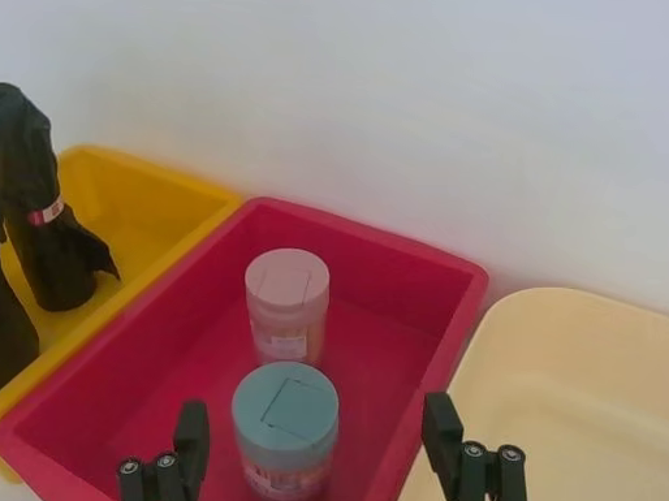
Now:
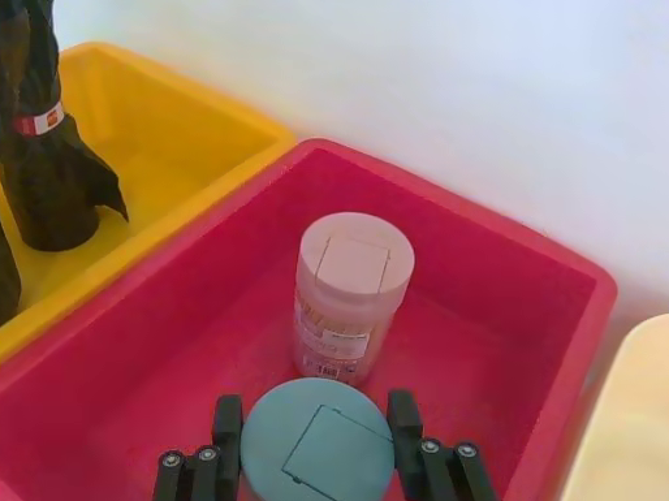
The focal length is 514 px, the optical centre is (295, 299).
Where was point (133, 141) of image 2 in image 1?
[118, 216]
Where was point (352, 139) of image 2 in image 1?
[285, 194]
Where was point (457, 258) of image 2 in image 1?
[374, 273]
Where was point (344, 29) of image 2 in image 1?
[263, 117]
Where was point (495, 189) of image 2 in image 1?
[392, 217]
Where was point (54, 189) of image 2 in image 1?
[60, 261]
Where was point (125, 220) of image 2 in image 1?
[117, 279]
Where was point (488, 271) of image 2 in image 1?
[398, 279]
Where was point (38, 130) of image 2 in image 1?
[46, 219]
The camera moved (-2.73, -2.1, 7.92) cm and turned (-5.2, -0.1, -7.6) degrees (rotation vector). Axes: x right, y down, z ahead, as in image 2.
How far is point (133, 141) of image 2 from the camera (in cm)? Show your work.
Match in image 1: (118, 216)
Lens distortion: small
Without the rotation = (118, 216) rotated by (5.2, 0.1, 7.6) degrees = (131, 144)
Shift in y = 144 − 141 = 3 px, too small to triangulate
Estimated depth ≈ 37.0 cm
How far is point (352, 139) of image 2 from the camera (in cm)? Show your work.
Match in image 1: (285, 194)
Lens distortion: small
Without the rotation = (285, 194) rotated by (5.2, 0.1, 7.6) degrees = (303, 144)
Shift in x = 303 − 352 = -49 px
Pixels from centre = 303 − 295 = 8 px
Depth = (focal length × move right − pixels from centre × move ahead) / shift = (514 × (-2.73) − 8 × 7.92) / (-49) = (-1403.22 − 63.36) / (-49) = -1466.58 / (-49) = 29.9 cm
